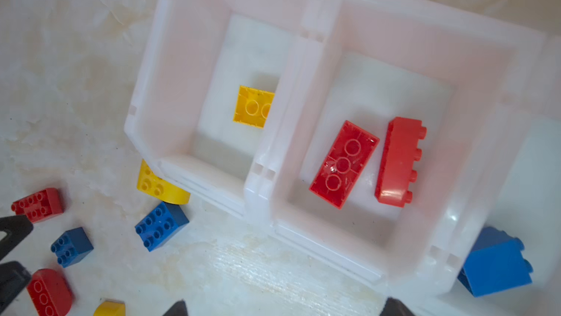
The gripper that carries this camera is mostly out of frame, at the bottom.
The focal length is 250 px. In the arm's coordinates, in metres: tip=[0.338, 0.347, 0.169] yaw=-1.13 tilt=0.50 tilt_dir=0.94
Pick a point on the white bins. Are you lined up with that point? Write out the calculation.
White bins: pixel (196, 36)
Spot straight below the gripper: (318, 234)
Gap right in the picture ≈ -0.107 m
Gap up in the picture ≈ 0.160 m
Picture right, in the arm's axes = (cos(yaw), sin(yaw)) = (cos(-1.13), sin(-1.13)) = (0.427, -0.904)
Picture up, in the arm's axes = (-sin(yaw), cos(yaw)) = (0.904, 0.427)
Move = gap right × picture right + gap up × picture up = -0.107 × (0.427, -0.904) + 0.160 × (0.904, 0.427) = (0.099, 0.165) m
Goal = tip + move = (0.338, 0.347) + (0.099, 0.165) = (0.437, 0.512) m
Distance to move = √(0.099² + 0.165²) = 0.192 m
Lined up (within 0.02 m)? 0.192 ≥ 0.02, so no
